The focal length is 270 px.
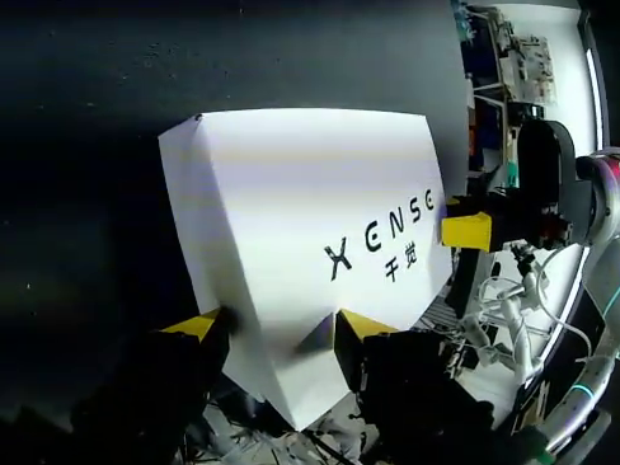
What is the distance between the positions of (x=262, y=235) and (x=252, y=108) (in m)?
0.08

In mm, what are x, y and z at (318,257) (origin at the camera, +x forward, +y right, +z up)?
(106, 3, -10)

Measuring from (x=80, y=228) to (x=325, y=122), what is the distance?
11.7 centimetres

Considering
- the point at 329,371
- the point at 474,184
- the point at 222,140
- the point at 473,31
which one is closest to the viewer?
the point at 222,140

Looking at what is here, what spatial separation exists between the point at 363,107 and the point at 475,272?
124.9 cm

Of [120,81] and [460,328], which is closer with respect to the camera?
[120,81]

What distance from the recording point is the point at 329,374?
0.11 meters

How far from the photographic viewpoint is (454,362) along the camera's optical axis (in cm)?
165.1

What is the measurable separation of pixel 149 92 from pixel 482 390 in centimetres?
643.9

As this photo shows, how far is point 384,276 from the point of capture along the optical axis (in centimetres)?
14.4

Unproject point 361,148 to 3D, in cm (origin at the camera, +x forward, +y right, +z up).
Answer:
(12.9, 2.7, 4.2)

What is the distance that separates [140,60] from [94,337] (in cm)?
13.1

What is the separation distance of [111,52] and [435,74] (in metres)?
0.41

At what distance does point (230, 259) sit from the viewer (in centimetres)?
8.8

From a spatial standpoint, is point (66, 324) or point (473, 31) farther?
point (473, 31)

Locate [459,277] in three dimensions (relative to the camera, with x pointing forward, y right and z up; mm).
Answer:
(1187, 751, -234)

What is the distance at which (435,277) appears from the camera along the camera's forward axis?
192 mm

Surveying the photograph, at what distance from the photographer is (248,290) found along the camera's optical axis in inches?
3.42

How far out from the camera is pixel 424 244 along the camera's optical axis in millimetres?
177

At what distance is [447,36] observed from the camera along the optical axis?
1.261ft

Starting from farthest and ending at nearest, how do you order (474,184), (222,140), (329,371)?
1. (474,184)
2. (329,371)
3. (222,140)

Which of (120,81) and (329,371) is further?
(329,371)

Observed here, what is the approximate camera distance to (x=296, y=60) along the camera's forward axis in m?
0.14
